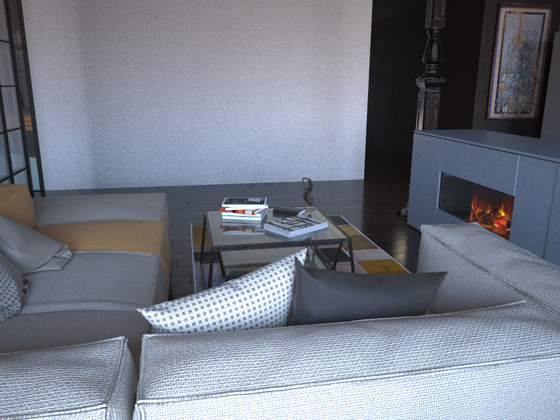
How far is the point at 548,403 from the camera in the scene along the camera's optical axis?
42.3 inches

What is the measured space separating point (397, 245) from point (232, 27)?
3.37 metres

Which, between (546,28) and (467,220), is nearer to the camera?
(467,220)

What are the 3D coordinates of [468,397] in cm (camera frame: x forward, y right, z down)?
(103, 40, 39)

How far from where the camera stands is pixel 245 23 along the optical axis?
5657 millimetres

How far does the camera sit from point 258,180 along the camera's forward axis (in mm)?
6164

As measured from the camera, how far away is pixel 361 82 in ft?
20.0

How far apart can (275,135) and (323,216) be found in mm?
3164

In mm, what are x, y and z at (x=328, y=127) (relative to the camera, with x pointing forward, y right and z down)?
(6163, 615, -1093)

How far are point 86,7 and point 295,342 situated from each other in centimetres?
537

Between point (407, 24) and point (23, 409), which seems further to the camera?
point (407, 24)

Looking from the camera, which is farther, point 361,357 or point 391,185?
point 391,185

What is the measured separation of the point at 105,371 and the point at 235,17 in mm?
5303

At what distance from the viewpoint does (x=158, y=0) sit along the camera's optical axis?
5418 mm

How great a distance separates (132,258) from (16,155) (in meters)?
2.69

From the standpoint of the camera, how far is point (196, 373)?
0.97m

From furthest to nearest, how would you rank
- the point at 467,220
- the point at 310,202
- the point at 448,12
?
the point at 448,12, the point at 467,220, the point at 310,202

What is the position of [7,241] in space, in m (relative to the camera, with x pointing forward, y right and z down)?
(2.02, -1.14, 0.12)

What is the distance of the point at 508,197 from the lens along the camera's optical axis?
2987 mm

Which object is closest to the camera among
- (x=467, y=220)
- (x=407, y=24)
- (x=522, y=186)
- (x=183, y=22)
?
(x=522, y=186)

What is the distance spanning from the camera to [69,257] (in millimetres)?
2256

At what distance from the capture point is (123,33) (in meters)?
5.43

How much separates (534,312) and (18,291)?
5.63ft
